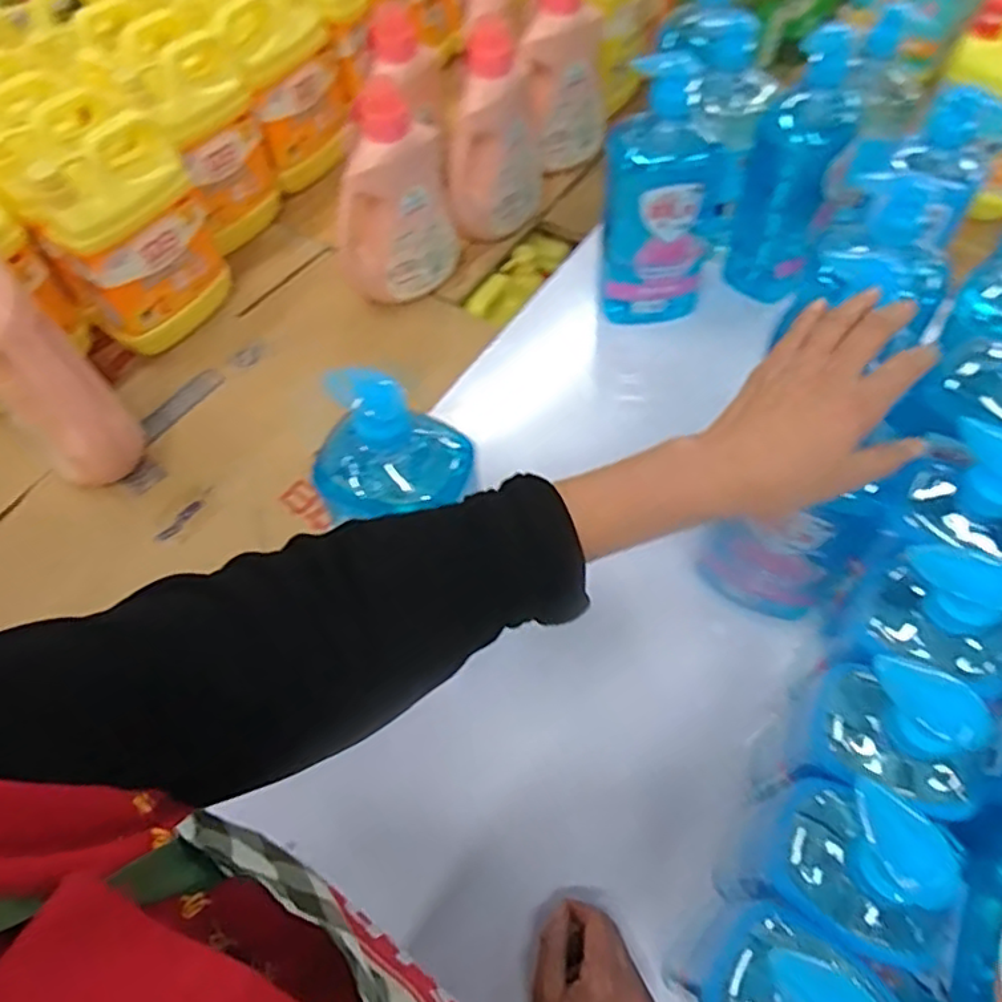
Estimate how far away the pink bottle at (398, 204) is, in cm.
82.1
